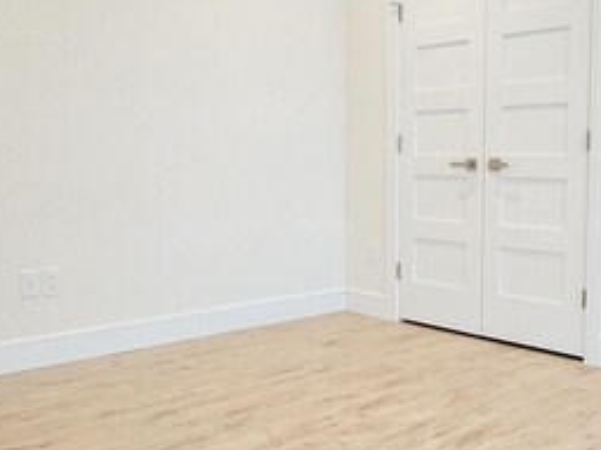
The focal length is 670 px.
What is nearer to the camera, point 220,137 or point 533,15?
point 533,15

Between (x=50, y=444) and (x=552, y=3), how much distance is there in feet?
9.44

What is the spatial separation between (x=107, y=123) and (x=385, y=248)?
176cm

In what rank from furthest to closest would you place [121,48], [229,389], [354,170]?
[354,170] > [121,48] > [229,389]

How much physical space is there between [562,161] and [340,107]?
5.47 ft

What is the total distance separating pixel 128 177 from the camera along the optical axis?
3.57 metres

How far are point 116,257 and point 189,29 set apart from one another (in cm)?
128

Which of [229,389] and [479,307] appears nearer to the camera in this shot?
[229,389]

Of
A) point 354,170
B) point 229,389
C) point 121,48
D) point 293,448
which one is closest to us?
point 293,448

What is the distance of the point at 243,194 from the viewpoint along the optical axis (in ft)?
13.1

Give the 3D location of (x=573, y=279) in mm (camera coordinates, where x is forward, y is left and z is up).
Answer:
(3137, -1357, -266)

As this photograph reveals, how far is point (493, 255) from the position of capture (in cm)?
354

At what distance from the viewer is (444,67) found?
375 centimetres

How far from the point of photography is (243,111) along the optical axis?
396 centimetres

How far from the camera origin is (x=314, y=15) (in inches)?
166

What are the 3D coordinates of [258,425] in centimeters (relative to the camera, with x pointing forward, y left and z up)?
(253, 14, -74)

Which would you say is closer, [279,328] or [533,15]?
[533,15]

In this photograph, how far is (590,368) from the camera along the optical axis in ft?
9.87

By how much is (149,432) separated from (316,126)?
2.33 metres

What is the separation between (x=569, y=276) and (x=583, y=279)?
8 cm

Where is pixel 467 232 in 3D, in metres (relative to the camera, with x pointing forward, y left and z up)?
(3.67, -0.96, -0.04)

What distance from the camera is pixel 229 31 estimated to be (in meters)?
3.87

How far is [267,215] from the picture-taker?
4092mm
